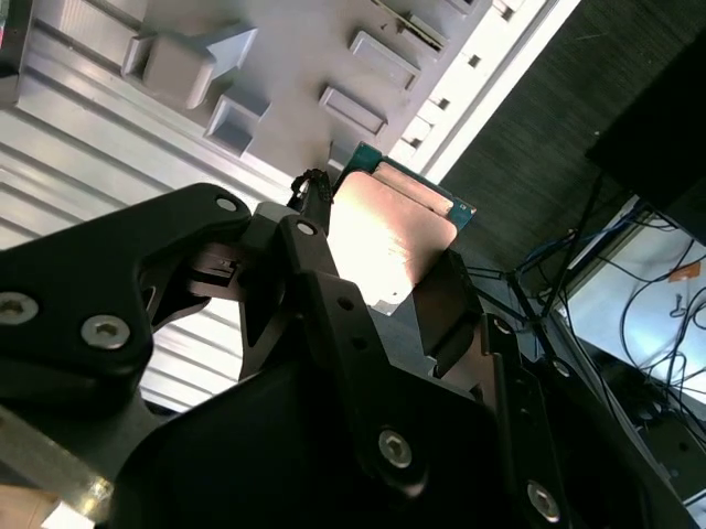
- How far back from the lens is point <644, 371>? Measure in meters.
- 1.54m
- Please report how much more distance separates the camera from point <673, 218> than from point <301, 256>. Measure in meters.
- 0.83m
- Is it point <366, 71> or point <523, 276> that's closer to the camera?
- point <366, 71>
- How far away from the viewer does point <491, 216> sit? Measure in meters.
- 1.35m
- How far does point <673, 373> lie from the point of view of this shot? Measure in meters.
- 1.54m
- What distance separates point <301, 256> from point <523, 276>? Measure in meters.
- 1.40m
